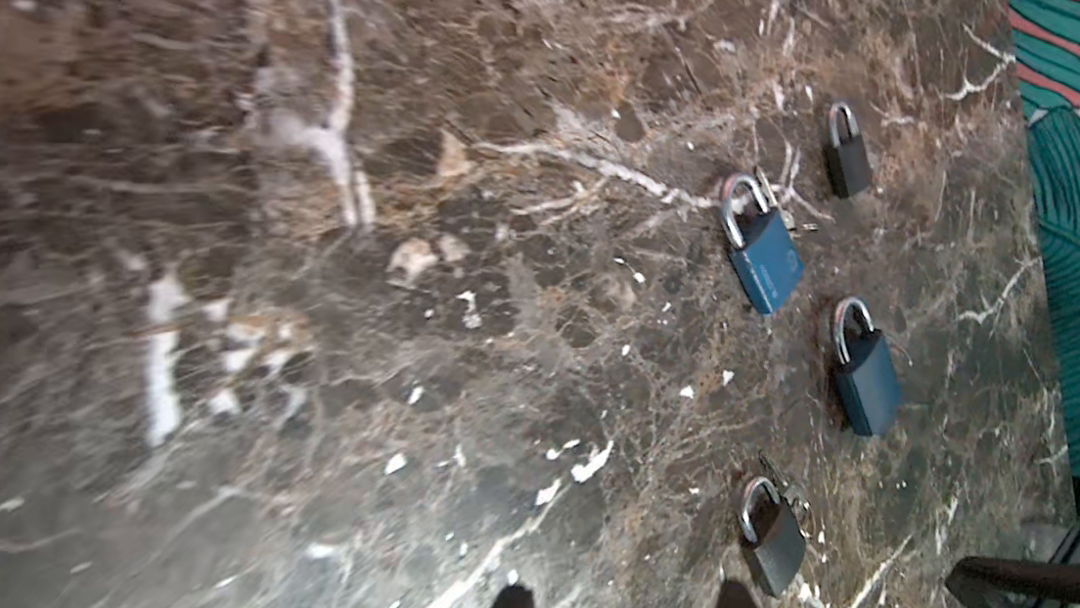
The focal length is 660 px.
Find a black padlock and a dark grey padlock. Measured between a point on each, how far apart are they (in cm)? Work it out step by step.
Black padlock: pixel (845, 153), depth ≈ 37.7 cm
Dark grey padlock: pixel (767, 524), depth ≈ 31.0 cm
Difference across the image ≈ 18.2 cm
Depth difference = 37.7 - 31.0 = 6.7 cm
Distance = sqrt(difference across the image^2 + depth difference^2) = sqrt(18.2^2 + 6.7^2) = 19.4 cm
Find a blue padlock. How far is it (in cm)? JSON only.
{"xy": [865, 361], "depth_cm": 36.4}
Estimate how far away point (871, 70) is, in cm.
42.6
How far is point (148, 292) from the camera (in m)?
0.167
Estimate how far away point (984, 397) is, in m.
0.506
